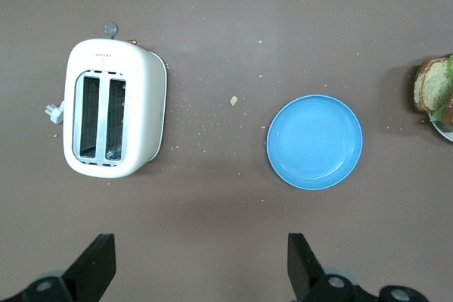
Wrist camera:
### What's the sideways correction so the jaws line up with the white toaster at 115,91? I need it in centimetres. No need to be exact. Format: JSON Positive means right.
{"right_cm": -16}

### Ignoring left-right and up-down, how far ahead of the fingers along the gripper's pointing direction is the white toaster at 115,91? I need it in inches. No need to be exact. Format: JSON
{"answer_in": 13}

